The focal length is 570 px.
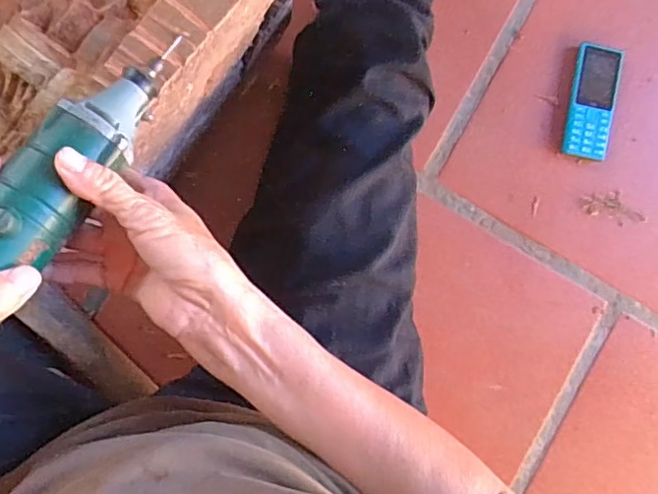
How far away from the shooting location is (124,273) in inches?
14.38

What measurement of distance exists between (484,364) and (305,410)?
37.5 cm

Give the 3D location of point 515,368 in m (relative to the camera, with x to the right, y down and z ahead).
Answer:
(0.219, 0.142, 0.667)

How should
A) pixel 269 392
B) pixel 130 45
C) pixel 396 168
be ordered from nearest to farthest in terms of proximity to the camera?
pixel 269 392 → pixel 130 45 → pixel 396 168

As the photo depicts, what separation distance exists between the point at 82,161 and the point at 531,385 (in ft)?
1.824

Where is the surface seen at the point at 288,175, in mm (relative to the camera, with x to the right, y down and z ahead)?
(-35, -63, 499)

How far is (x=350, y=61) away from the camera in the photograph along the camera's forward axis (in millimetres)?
481

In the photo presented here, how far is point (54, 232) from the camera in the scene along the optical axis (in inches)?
12.83

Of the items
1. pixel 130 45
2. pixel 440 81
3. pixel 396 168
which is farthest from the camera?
pixel 440 81

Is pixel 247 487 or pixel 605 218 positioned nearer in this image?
pixel 247 487

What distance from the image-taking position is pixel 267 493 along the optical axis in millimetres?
301

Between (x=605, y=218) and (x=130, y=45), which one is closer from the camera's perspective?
(x=130, y=45)

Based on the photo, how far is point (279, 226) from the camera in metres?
0.485

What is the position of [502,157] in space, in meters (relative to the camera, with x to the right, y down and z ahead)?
(0.198, -0.102, 0.651)

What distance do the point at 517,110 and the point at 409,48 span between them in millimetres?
231

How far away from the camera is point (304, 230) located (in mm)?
465

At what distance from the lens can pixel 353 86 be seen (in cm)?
47.5

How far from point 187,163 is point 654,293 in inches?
22.80

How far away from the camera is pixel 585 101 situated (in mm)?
654

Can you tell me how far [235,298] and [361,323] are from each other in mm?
146

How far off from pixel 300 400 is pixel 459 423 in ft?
1.197

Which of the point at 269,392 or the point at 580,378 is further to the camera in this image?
the point at 580,378

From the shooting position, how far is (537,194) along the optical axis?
660mm
